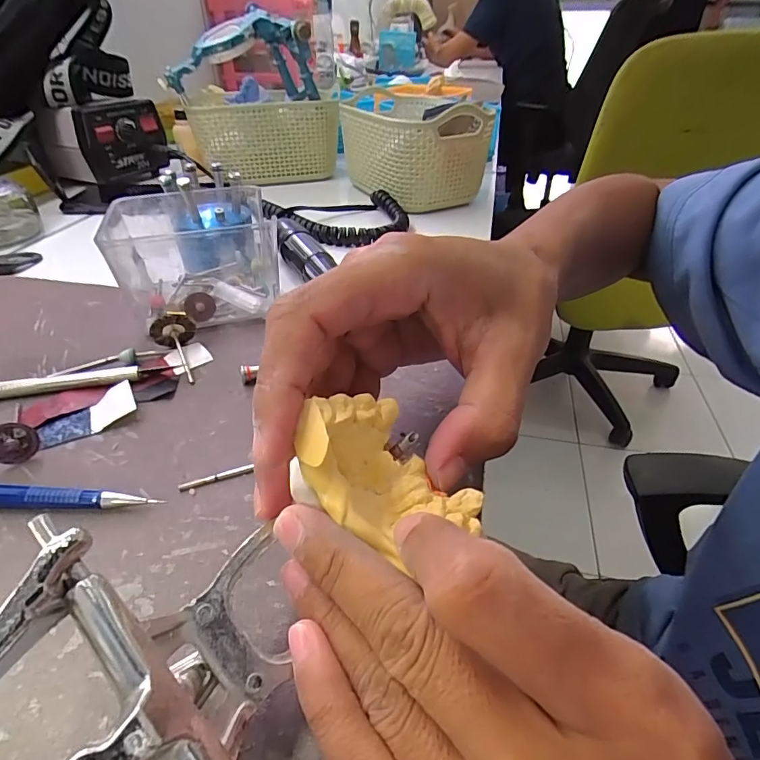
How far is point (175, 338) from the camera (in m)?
0.239
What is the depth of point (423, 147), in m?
0.422
